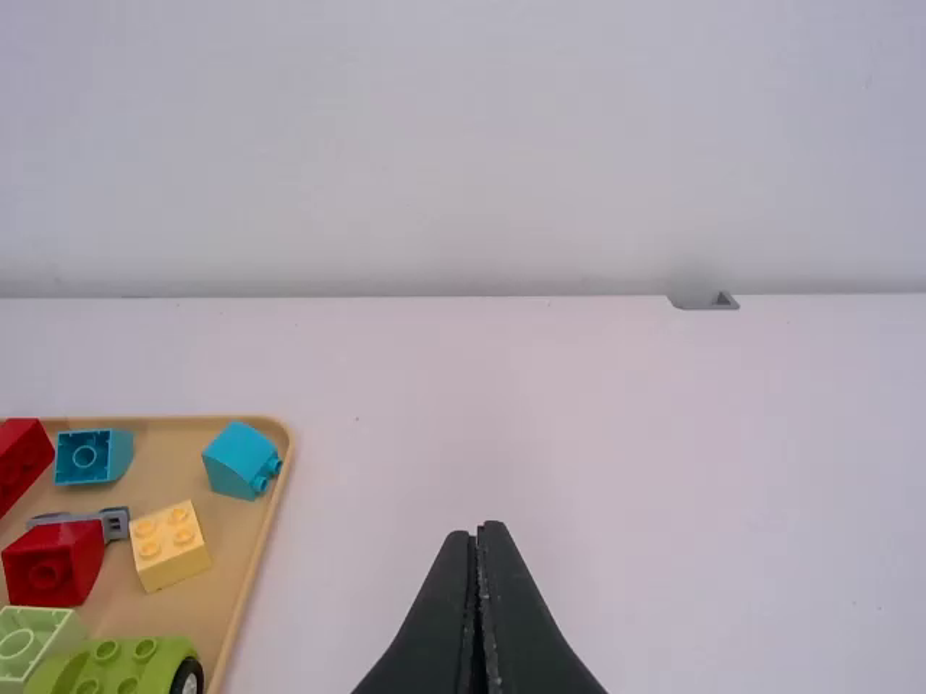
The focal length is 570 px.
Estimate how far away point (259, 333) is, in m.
0.500
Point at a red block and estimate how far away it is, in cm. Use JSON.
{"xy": [52, 564], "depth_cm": 27.3}
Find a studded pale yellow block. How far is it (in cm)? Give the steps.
Location: (168, 542)
Edges: (154, 512), (180, 579)
Apparent size = sqrt((180 - 154)**2 + (579 - 512)**2) = 72 px
Actual size ~ 3.9 cm
Depth = focal length * actual size / apparent size = 570 * 3.9 / 72 = 30.9 cm
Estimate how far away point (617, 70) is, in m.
0.487
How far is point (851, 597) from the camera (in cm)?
29.2
